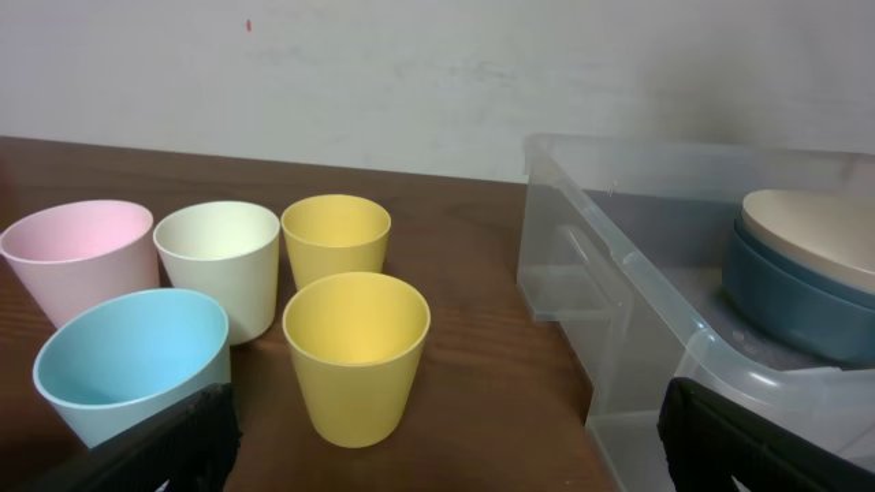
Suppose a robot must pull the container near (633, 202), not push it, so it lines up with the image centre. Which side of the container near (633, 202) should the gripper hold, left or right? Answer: Left
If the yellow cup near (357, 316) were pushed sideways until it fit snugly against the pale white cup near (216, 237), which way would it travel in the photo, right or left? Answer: Left
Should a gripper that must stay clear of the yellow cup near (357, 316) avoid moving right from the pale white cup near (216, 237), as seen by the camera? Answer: Yes
